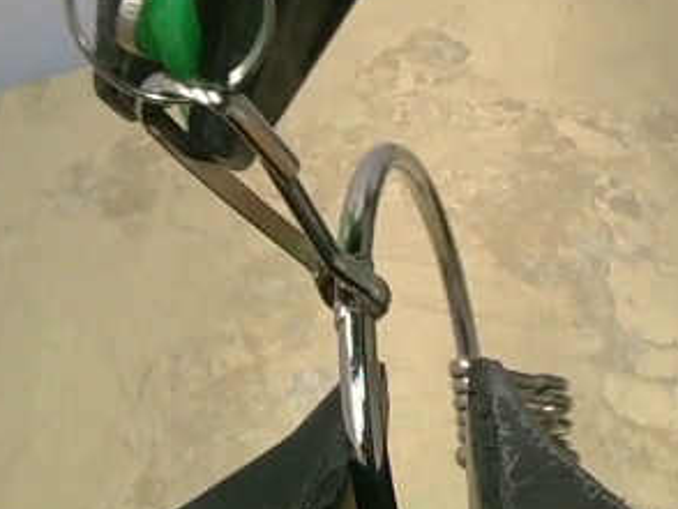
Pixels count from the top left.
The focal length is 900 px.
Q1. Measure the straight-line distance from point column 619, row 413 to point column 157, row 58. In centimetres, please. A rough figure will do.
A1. around 36 cm

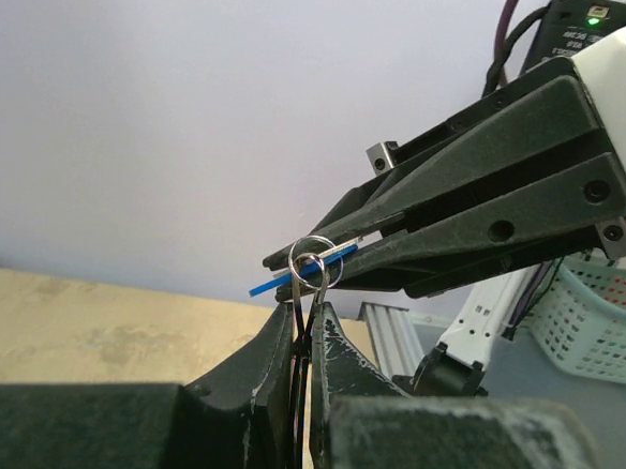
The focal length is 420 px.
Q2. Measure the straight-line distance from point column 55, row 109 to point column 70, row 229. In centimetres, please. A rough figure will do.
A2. around 21 cm

